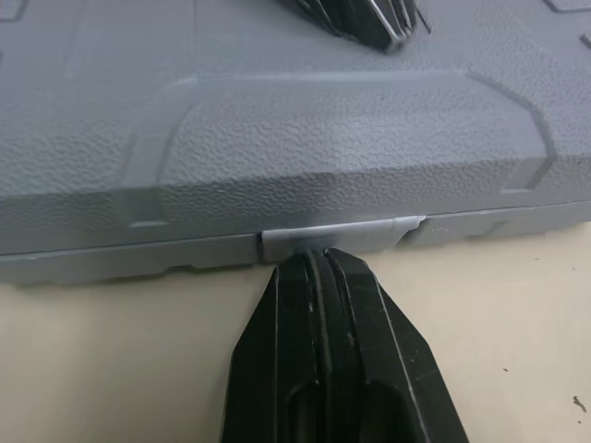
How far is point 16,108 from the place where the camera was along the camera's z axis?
69mm

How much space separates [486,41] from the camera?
0.303ft

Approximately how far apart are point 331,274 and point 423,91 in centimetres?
4.6

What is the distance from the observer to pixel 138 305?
0.312ft

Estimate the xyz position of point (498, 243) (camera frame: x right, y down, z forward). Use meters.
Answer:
(0.065, 0.007, 0.116)

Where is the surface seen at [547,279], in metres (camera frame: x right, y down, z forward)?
(0.079, 0.018, 0.111)

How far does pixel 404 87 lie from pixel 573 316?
0.086 metres

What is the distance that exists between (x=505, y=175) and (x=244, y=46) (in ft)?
0.217

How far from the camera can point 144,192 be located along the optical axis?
6.6 centimetres

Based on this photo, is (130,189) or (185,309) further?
(185,309)

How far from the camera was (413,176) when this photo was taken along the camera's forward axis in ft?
0.243

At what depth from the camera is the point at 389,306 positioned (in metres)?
0.068

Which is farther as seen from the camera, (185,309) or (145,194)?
(185,309)

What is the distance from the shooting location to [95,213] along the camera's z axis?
69 millimetres

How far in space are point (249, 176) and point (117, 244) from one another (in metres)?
0.036

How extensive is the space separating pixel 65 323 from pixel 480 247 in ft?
0.399

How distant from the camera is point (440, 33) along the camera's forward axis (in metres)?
0.092

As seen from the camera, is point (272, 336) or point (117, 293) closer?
point (272, 336)

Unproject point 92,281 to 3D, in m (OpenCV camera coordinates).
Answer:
(-0.056, 0.017, 0.098)

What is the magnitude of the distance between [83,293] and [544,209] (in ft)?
0.417

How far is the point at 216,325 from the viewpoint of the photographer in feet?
0.301
